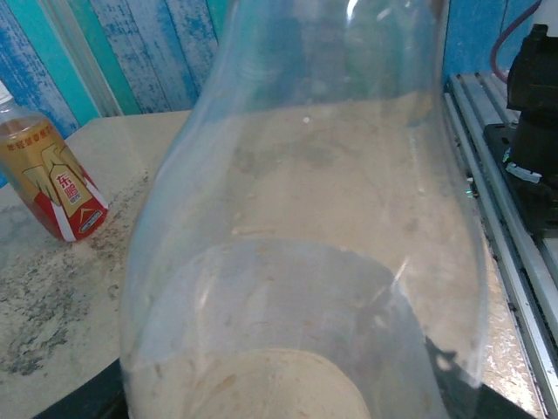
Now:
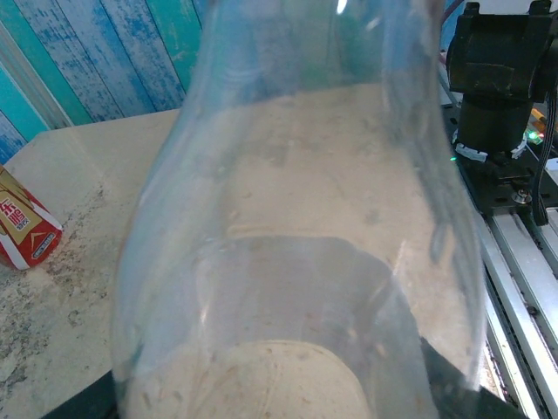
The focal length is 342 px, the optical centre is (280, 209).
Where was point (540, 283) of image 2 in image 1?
out of view
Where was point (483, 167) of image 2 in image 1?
[535, 188]
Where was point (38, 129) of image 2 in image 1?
[92, 115]
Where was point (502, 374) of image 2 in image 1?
[545, 400]
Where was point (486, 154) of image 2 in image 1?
[539, 176]
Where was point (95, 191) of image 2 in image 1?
[140, 177]
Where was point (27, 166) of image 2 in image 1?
[79, 148]
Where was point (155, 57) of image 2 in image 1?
[208, 56]
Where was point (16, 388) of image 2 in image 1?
[56, 349]
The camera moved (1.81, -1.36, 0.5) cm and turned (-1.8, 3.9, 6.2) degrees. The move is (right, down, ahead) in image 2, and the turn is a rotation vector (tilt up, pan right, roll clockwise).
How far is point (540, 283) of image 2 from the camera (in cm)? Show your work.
Match in image 1: out of view, so can't triangulate
Depth by eye ≈ 25.9 cm
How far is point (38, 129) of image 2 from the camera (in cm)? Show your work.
Match in image 1: (92, 115)
Lens distortion: small
With the camera's turn undone = (92, 115) rotated by (1.8, -3.9, -6.2) degrees = (48, 122)
Parallax in x = 48 − 38 = 10 px
Pixels from centre = 48 − 280 = -232 px
Depth = (focal length × move right − pixels from centre × move ahead) ÷ parallax = (342 × 1.81 − (-232) × 0.5) ÷ 10 = (619.02 − (-116)) ÷ 10 = 735.02 ÷ 10 = 73.5 cm
